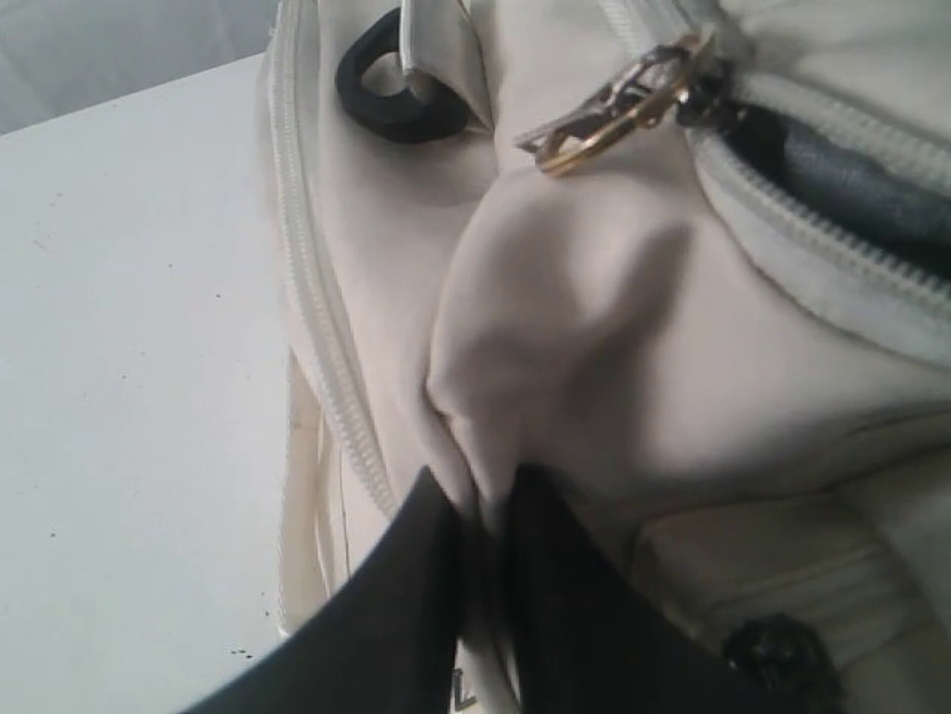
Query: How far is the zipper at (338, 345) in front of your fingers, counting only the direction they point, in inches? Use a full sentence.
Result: Along where the gripper points, the separation between its tips and the zipper at (338, 345) is 0.8 in.
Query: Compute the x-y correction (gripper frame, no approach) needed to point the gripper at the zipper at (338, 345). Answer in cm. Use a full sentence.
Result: The alignment correction needed for the zipper at (338, 345) in the tool frame is 2.6 cm to the left and 2.3 cm up.
